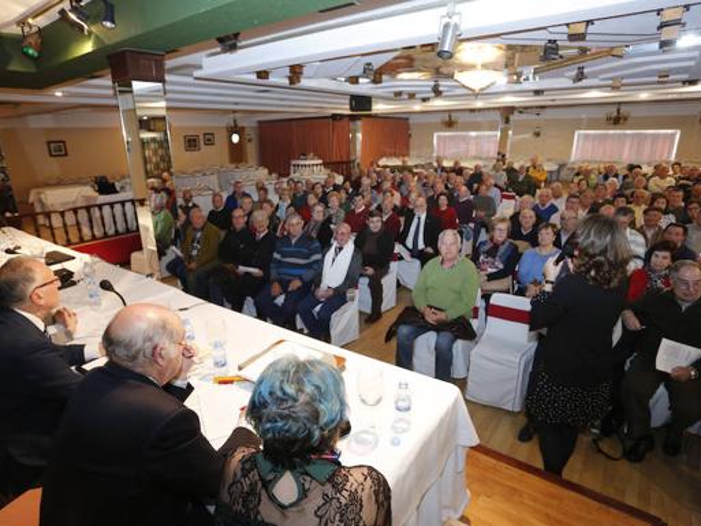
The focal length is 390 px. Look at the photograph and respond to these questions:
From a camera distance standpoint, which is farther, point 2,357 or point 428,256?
point 428,256

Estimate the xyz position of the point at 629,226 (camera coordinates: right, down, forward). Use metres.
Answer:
(3.04, -0.40, 4.38)

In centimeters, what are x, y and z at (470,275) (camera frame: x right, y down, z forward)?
(97, 10, 322)

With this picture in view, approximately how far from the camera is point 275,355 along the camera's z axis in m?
2.08

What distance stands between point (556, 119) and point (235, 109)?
35.9ft

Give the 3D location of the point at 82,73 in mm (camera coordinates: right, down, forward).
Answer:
(-2386, -1691, 3412)

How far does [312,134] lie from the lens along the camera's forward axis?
14.7 meters

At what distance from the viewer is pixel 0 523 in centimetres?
143

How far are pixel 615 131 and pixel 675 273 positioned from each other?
13.3 metres

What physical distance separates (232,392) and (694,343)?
9.42ft

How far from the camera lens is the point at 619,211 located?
4.28 m

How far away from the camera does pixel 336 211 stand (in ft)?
19.9

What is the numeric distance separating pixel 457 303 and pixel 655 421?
5.13 ft

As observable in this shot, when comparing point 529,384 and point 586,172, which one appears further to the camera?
point 586,172

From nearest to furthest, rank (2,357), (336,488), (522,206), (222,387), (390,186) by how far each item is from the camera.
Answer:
(336,488), (2,357), (222,387), (522,206), (390,186)

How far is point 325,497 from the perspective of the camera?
1009 millimetres

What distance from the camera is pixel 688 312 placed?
8.47ft

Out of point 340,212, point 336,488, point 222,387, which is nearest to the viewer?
point 336,488

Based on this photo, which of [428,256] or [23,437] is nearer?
[23,437]

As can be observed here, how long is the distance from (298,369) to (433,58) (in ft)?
13.2

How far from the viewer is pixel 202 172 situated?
11.9 m

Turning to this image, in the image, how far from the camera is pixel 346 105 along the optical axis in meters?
10.5

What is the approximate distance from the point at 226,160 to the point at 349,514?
52.6ft
